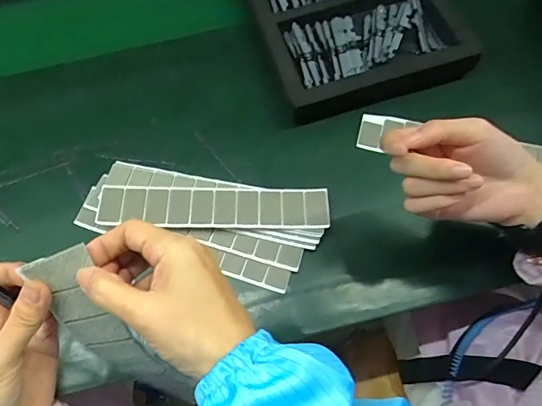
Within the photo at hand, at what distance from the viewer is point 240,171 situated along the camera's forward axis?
0.484 m

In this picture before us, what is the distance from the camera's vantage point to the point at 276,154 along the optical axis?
1.627ft

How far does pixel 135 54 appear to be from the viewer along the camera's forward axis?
1.750ft

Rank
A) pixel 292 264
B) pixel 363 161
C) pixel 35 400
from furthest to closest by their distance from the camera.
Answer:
1. pixel 363 161
2. pixel 292 264
3. pixel 35 400

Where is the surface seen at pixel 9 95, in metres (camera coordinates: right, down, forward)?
(-0.311, -0.126, 0.500)

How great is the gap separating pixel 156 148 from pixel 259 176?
12.5 centimetres

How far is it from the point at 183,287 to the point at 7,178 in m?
0.362

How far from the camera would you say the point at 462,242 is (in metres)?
0.439

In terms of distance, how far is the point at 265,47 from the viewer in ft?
1.712

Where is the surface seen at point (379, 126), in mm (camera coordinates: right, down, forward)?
(120, -84, 501)

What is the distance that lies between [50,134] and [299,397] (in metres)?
0.436

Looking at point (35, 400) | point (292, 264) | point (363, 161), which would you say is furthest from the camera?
point (363, 161)

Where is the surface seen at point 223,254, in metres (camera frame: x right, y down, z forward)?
(-0.050, 0.055, 0.438)

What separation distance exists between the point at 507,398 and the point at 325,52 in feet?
1.381

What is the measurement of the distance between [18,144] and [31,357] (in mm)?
311

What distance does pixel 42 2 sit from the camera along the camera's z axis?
59.7 centimetres

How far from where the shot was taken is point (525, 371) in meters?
0.443

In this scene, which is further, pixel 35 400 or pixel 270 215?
pixel 270 215

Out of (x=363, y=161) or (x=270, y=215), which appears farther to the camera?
(x=363, y=161)

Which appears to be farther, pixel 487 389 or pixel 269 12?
pixel 269 12

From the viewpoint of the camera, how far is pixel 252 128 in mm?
503

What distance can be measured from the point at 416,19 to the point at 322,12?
10.8 centimetres

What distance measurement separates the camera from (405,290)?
43.0 cm
